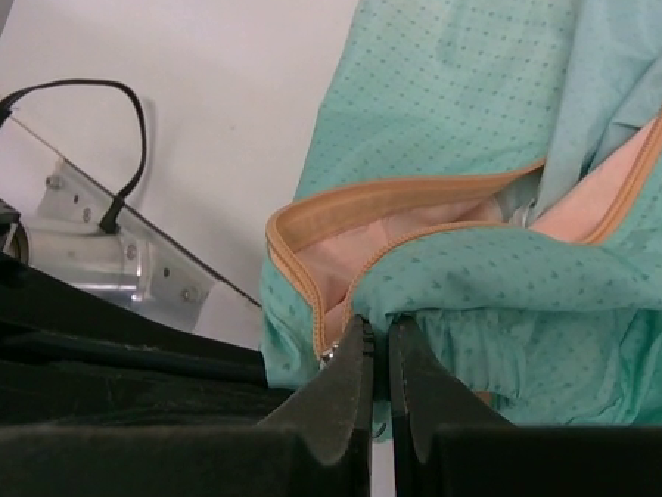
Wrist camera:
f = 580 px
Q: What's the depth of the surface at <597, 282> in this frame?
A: 19.8 cm
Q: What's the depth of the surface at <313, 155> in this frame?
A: 32.1 cm
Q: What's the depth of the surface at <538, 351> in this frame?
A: 23.4 cm
